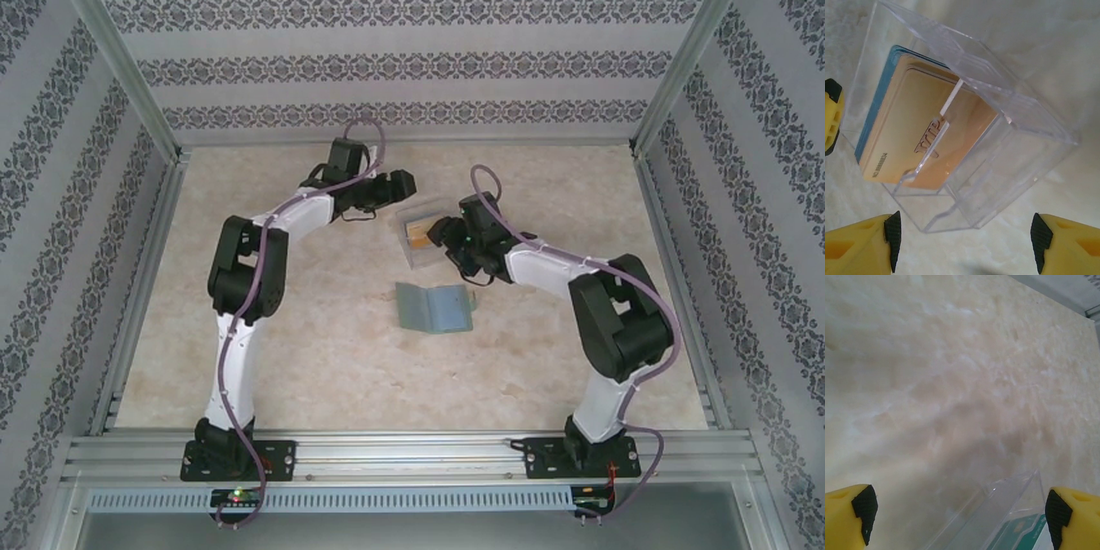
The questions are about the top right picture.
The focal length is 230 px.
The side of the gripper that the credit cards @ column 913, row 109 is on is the left.
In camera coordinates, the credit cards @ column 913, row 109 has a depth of 5 inches.
